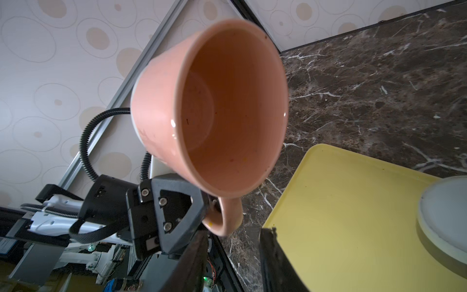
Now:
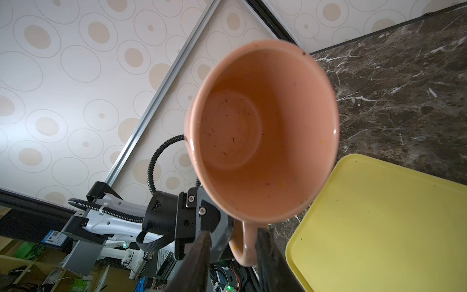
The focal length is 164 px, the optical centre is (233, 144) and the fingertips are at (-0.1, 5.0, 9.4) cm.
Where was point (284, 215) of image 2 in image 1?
[250, 185]
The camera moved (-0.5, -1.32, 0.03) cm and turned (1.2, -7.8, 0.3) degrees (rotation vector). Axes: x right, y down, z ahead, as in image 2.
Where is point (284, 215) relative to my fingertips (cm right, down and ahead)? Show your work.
Match in image 1: (250, 185)
Lens distortion: small
Without the rotation = (250, 185) rotated by (-1.2, 7.8, -0.3) degrees = (273, 190)
Disparity in y = 190 − 215 = -25 px
Pixels from centre = 190 − 144 = 46 px
Depth = (focal length × move down − pixels from centre × move ahead) / disparity = (164 × (-1.32) − 46 × 0.03) / (-25) = (-216.48 − 1.38) / (-25) = -217.86 / (-25) = 8.7 cm
Right of the camera ≈ 2.7 cm
Down from the camera ≈ 3.5 cm
Offset = (right, down, depth) − fingertips = (2.7, 3.5, 8.7) − (-0.1, 5.0, 9.4) = (2.8, -1.5, -0.7) cm
Between the fingers? maybe
